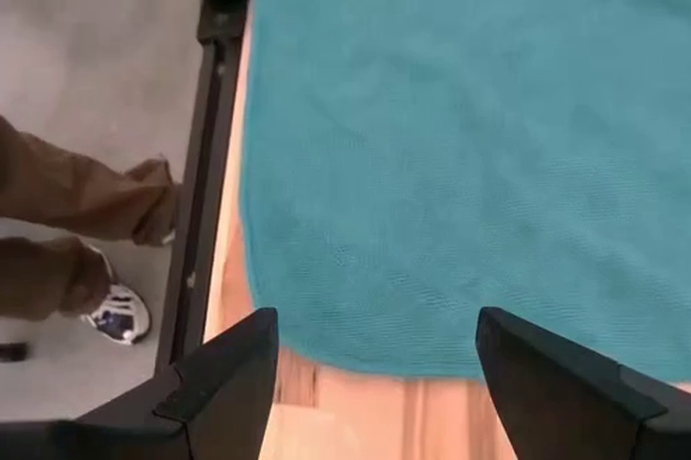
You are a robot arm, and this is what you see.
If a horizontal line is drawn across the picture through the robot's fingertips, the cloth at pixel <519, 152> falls above it.
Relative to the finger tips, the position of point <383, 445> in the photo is lower.
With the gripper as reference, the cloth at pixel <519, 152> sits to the right.
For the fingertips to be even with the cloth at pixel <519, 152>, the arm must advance 3.4 inches.
